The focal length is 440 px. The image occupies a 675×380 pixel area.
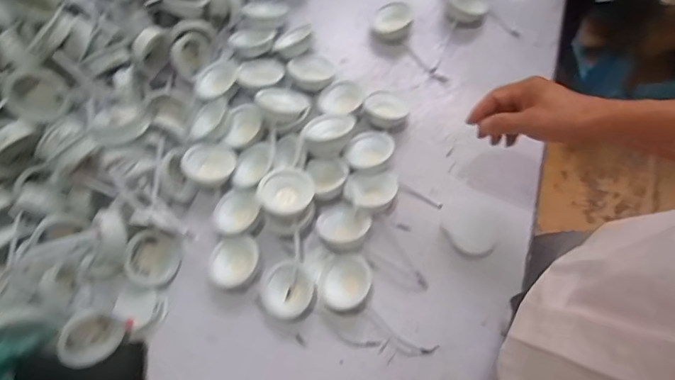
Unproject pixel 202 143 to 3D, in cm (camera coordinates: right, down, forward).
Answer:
(-19.5, -6.7, 63.7)

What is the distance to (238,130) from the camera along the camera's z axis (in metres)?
0.662

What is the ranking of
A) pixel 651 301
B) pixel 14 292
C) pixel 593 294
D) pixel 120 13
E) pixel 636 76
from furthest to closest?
pixel 636 76
pixel 120 13
pixel 14 292
pixel 593 294
pixel 651 301

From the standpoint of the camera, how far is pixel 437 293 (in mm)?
590

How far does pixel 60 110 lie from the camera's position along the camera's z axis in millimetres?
581

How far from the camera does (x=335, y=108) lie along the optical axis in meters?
0.668

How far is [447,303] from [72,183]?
1.712 ft

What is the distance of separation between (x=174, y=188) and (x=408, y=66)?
1.312ft

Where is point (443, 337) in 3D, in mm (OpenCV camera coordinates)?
(137, 191, 571)

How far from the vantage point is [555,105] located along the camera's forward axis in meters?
0.445

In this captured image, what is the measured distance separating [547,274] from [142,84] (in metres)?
0.595

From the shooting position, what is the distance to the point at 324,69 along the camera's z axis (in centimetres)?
69.6

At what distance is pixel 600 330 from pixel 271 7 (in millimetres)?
626

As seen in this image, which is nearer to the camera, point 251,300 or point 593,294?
point 593,294

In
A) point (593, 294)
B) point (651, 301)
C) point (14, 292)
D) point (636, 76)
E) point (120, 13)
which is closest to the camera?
point (651, 301)

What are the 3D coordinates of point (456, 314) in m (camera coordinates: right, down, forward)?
(0.157, 0.164, 0.581)

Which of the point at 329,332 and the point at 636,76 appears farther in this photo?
the point at 636,76

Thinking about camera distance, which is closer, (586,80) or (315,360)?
(315,360)

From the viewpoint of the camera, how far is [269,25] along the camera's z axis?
2.314 ft

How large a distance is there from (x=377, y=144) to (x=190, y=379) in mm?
403

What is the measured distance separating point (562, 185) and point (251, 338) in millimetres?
1198

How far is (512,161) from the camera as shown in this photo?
0.647 meters

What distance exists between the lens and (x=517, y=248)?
23.62 inches
